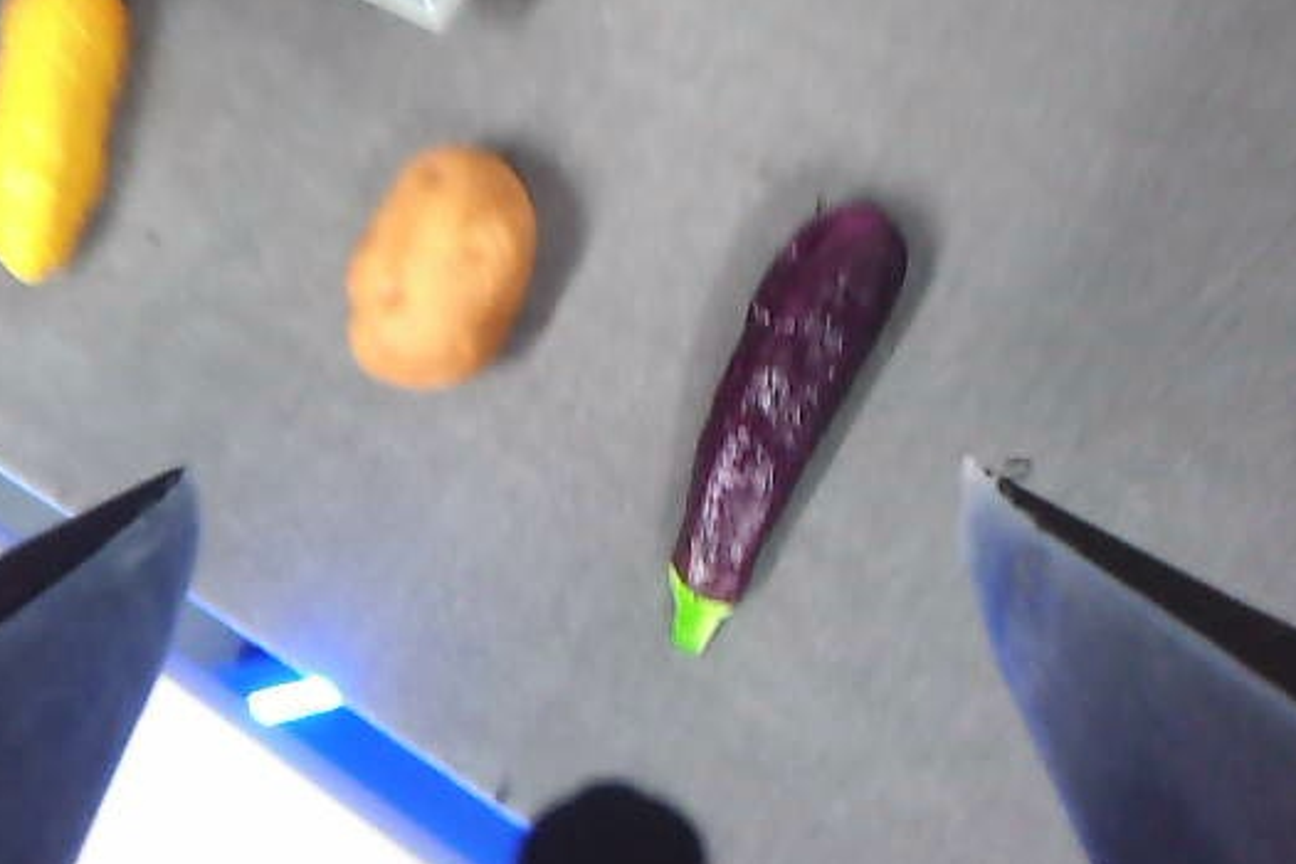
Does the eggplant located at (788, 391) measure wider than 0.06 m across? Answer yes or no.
no
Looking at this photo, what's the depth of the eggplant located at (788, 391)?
approximately 37.4 cm
